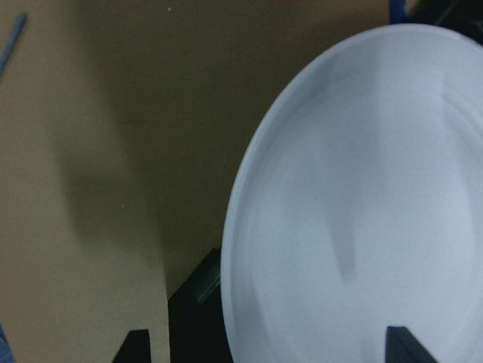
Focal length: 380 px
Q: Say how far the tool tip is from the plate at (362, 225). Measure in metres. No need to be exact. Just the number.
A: 0.08
